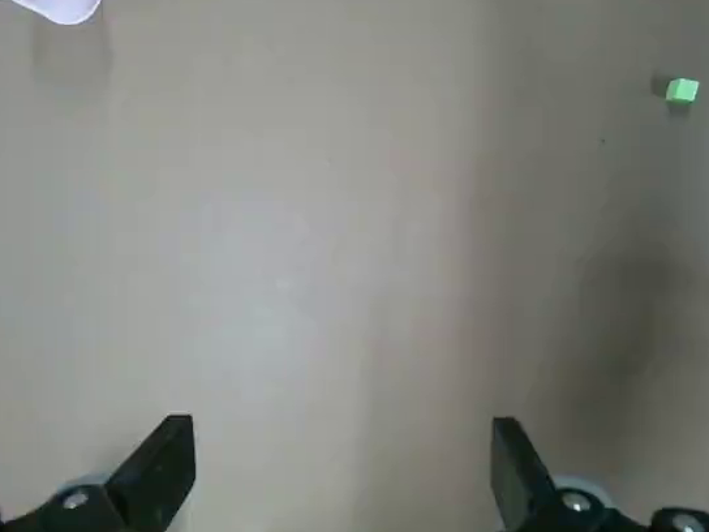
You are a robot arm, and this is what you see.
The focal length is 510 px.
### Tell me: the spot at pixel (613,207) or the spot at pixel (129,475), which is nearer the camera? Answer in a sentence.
Weighing the spot at pixel (613,207) against the spot at pixel (129,475) for camera distance, the nearer is the spot at pixel (129,475).

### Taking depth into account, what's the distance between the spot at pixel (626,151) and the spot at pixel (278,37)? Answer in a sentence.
The distance from the spot at pixel (626,151) to the spot at pixel (278,37) is 0.411 metres.

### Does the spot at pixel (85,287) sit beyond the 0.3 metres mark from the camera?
yes

